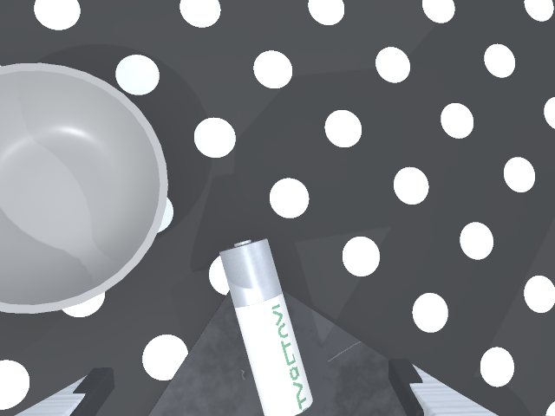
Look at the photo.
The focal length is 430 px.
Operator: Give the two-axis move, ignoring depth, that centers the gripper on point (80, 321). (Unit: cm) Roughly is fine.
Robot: 7 left and 0 up
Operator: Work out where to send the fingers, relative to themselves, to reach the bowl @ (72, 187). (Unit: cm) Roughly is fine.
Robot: 8 left, 6 up and 5 forward
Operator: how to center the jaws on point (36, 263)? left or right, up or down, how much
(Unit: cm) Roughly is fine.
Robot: 9 left and 3 up
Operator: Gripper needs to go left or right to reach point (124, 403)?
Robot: left
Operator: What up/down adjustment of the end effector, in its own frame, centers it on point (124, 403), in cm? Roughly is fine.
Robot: 3 down
